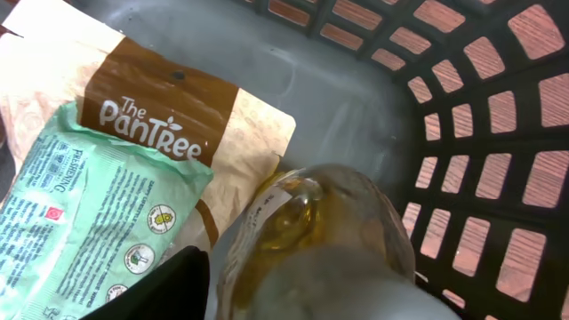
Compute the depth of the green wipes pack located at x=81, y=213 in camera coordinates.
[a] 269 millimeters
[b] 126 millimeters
[b]
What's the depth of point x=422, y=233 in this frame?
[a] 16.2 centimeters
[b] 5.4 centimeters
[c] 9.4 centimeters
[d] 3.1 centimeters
[a]
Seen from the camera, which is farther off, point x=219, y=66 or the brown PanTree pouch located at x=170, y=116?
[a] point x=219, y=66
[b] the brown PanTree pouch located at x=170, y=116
[a]
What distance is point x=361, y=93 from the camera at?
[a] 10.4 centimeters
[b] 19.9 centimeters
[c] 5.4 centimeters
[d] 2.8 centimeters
[b]
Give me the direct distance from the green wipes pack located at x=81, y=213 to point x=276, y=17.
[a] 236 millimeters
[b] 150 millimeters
[b]
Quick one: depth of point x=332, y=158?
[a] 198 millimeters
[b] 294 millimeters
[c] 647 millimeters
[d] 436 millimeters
[a]
